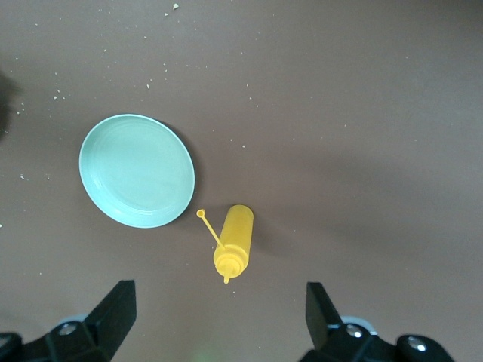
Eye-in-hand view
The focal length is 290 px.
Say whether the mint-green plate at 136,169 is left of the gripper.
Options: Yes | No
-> Yes
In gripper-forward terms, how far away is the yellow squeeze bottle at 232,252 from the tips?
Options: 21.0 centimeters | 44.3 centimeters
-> 21.0 centimeters
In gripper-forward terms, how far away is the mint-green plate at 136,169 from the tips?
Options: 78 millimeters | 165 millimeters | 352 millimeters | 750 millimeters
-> 352 millimeters
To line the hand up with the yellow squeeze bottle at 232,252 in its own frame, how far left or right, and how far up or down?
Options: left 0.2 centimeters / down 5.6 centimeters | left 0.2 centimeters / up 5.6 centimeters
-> left 0.2 centimeters / down 5.6 centimeters
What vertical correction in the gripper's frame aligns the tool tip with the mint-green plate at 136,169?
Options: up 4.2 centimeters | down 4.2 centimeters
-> up 4.2 centimeters
